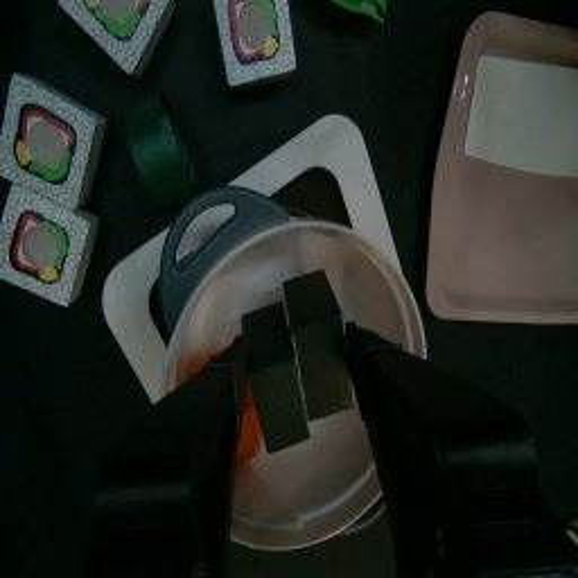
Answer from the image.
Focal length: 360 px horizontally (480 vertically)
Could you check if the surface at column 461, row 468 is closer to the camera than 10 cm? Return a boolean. True
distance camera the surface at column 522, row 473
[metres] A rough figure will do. 0.07
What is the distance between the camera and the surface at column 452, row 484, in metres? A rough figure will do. 0.07
